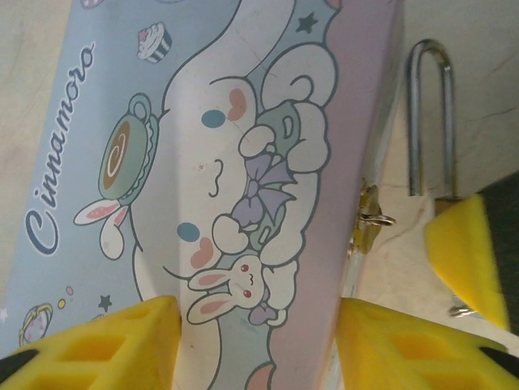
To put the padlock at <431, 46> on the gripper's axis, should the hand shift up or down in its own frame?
up

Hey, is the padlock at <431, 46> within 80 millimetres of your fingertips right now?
nope

